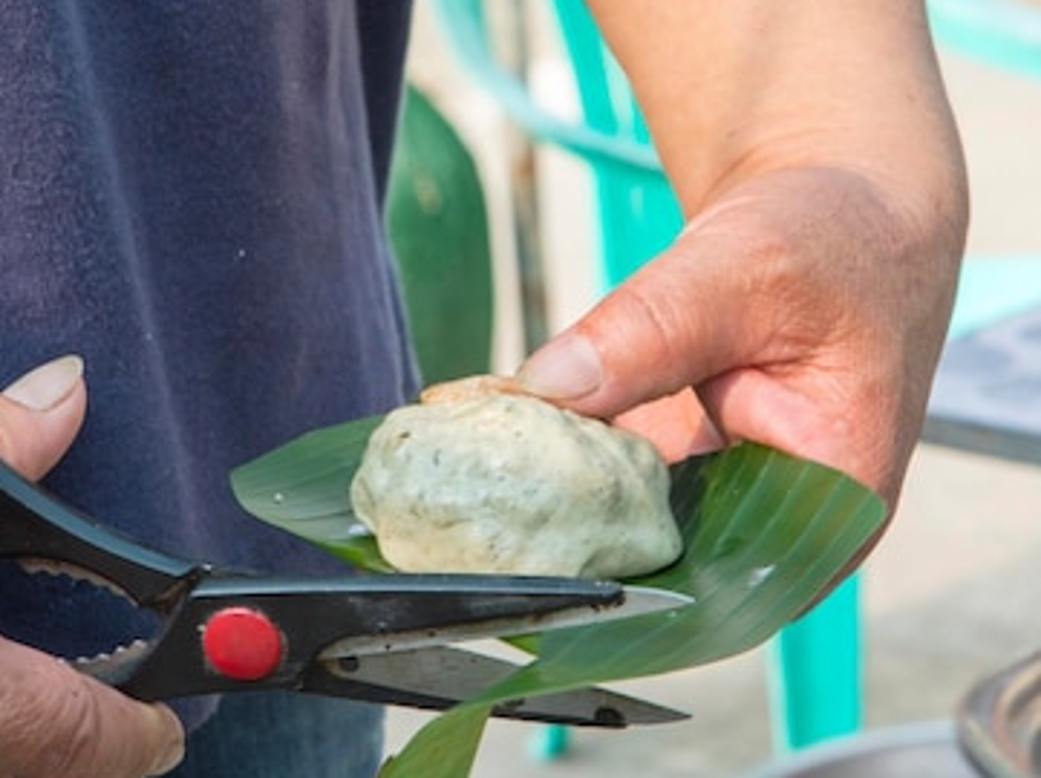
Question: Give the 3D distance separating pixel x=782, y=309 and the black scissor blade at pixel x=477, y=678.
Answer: Straight line: 11.5 cm.

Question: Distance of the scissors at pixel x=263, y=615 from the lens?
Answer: It's roughly 84.0 cm from the lens.

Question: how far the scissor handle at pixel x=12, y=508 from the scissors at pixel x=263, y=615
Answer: About 6.0 cm apart.

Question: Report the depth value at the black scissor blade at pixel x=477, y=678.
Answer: The camera is 88.3 cm from the black scissor blade at pixel x=477, y=678.

